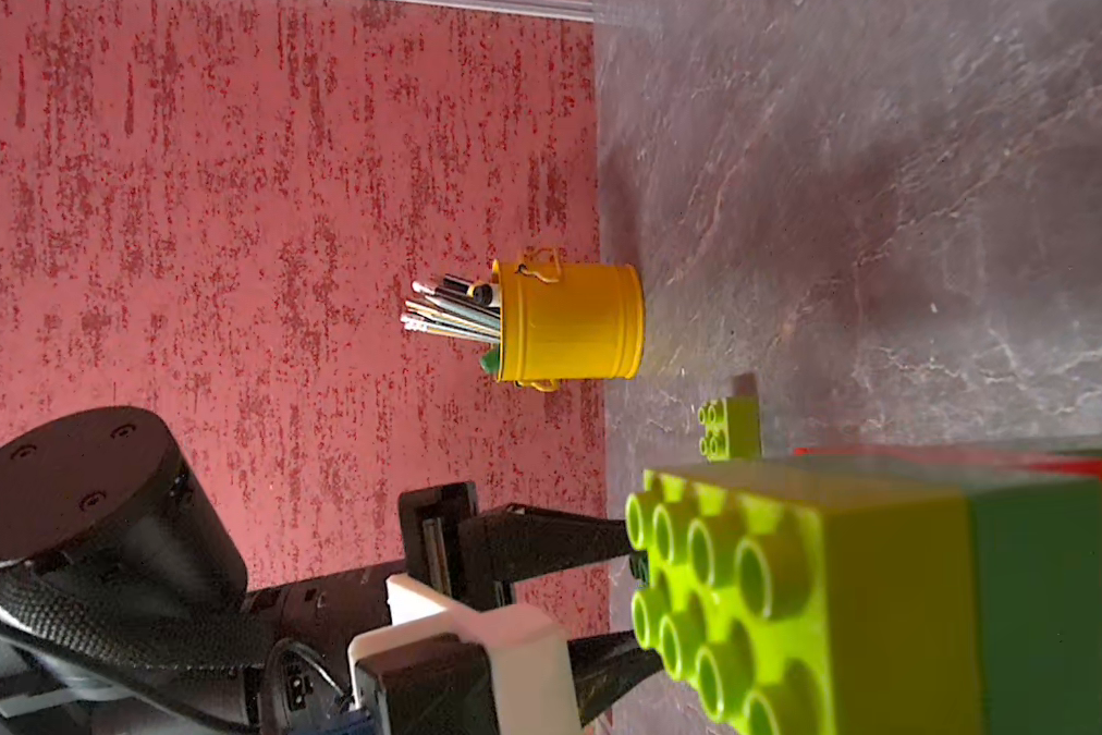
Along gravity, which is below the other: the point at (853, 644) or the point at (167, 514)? The point at (853, 644)
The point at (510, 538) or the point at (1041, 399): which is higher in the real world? The point at (510, 538)
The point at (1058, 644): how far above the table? Around 4.0 inches
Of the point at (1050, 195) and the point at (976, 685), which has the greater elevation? The point at (976, 685)
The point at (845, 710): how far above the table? Around 5.1 inches
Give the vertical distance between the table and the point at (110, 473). Around 10.2 inches
